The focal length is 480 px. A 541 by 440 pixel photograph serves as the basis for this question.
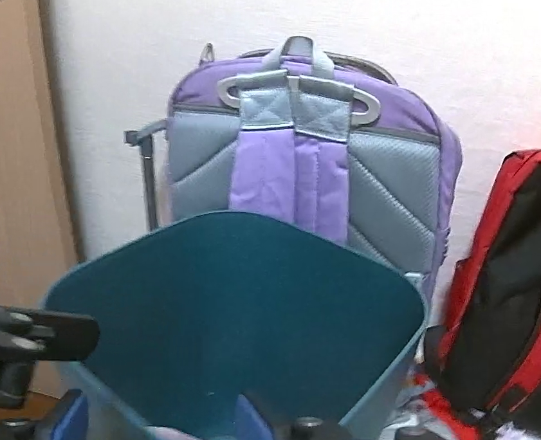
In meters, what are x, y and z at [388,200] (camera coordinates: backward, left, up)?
(-0.446, -0.112, 0.020)

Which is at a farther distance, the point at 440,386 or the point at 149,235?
the point at 440,386

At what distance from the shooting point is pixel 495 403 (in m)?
0.53

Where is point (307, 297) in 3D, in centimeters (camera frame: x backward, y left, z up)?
(-43.1, -3.4, -6.9)

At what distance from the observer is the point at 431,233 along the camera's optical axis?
457 mm

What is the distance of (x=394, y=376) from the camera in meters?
0.27

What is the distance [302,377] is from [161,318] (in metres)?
0.15

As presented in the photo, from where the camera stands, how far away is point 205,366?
482 mm

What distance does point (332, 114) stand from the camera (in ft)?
1.40

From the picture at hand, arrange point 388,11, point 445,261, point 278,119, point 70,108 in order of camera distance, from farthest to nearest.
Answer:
point 70,108 → point 445,261 → point 388,11 → point 278,119

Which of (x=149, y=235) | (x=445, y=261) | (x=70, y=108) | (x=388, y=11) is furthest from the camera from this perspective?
(x=70, y=108)

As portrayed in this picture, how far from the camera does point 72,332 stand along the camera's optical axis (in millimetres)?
155

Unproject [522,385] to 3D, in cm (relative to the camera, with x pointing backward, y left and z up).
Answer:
(-51.1, -32.4, -18.6)

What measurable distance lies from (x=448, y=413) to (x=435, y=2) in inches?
20.16

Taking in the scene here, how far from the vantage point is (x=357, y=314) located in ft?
1.31

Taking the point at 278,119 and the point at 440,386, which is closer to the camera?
the point at 278,119

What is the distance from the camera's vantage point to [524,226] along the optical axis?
51.3cm

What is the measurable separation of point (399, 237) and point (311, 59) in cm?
18.7

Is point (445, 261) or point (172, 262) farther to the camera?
point (445, 261)

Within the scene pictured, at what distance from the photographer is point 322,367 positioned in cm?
43.5

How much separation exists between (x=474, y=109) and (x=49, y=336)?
1.867 feet

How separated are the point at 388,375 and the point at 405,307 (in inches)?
4.27

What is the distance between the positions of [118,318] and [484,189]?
0.48m
